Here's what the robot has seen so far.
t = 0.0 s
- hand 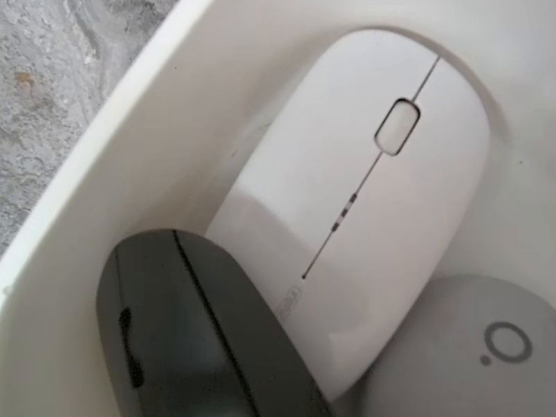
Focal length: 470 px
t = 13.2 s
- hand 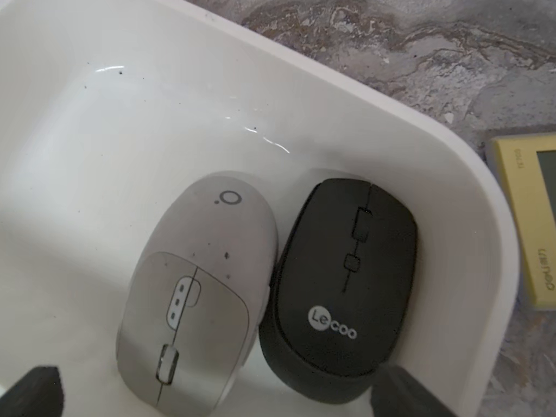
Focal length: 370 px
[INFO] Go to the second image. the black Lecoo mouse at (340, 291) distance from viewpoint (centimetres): 17.2
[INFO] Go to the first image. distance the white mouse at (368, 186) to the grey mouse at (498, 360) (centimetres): 5.1
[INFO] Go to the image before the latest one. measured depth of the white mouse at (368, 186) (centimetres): 12.1
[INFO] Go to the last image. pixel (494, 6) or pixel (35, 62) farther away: pixel (494, 6)
